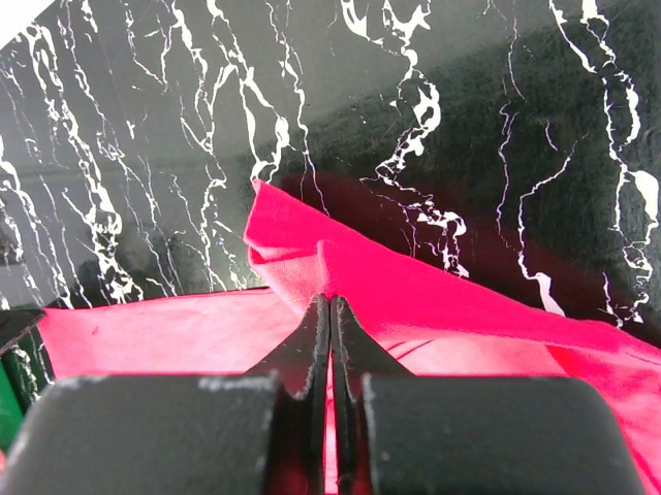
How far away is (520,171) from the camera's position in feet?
0.76

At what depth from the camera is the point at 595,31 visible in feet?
0.66

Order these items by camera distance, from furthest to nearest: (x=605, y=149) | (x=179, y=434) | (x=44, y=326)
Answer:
1. (x=44, y=326)
2. (x=605, y=149)
3. (x=179, y=434)

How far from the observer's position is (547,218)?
23.2 cm

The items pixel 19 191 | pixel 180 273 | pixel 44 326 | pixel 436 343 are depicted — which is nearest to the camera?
pixel 436 343

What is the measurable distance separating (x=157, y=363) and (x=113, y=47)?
305 millimetres

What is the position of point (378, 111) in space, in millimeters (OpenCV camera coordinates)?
(28, -90, 260)

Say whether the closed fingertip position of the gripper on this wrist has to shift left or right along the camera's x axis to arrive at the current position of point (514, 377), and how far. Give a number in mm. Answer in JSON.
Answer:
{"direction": "right", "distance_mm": 17}

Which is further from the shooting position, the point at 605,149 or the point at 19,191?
the point at 19,191

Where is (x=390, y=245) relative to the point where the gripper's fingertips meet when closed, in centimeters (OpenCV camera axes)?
(4.0, -2.4, 13.0)

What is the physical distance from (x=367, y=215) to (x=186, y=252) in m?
0.18

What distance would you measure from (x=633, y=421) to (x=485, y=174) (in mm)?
167

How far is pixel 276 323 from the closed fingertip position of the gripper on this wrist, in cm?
19.9

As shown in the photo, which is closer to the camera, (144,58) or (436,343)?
(436,343)

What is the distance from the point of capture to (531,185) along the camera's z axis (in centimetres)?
23.2

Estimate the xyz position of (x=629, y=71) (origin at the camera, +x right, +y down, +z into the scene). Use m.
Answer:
(0.148, -0.091, 0.200)

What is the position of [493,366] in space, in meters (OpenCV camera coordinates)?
(0.104, 0.076, 0.265)

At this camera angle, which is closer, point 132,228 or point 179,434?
point 179,434

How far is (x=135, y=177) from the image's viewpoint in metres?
0.37

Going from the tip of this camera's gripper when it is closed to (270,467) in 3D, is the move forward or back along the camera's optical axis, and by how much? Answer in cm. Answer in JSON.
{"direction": "back", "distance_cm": 11.2}

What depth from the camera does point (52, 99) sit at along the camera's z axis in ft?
1.30

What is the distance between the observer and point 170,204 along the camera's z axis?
0.36 metres

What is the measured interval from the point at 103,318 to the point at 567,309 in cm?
44.9

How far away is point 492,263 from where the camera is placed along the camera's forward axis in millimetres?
252

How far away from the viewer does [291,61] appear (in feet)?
0.91

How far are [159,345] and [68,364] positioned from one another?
184 millimetres

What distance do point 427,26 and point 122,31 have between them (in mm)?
259
